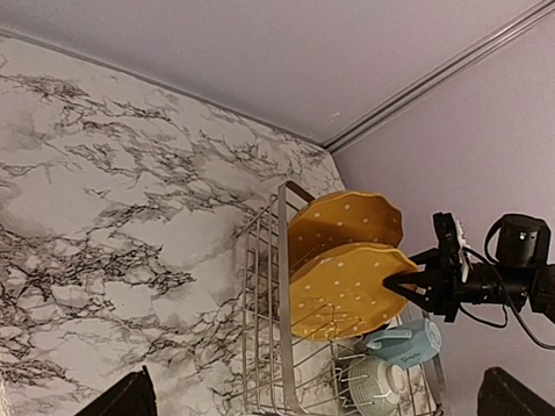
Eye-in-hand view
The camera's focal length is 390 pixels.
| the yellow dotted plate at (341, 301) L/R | right |
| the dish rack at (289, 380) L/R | left |
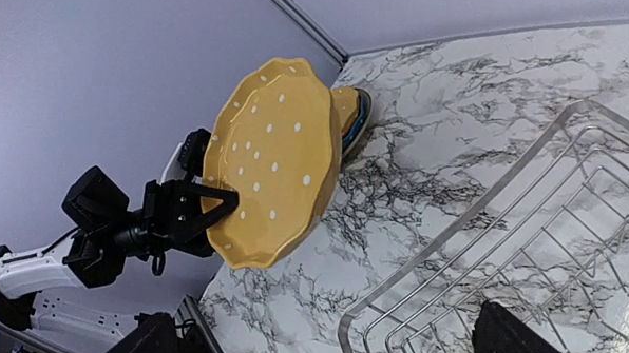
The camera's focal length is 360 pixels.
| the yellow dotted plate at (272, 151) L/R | left |
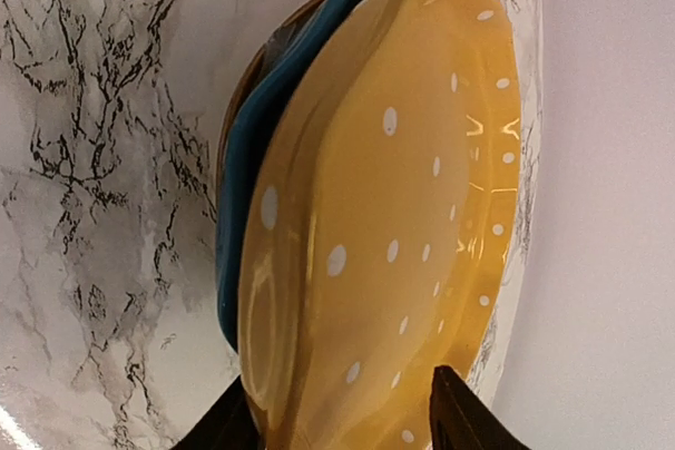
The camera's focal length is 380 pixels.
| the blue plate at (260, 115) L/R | left |
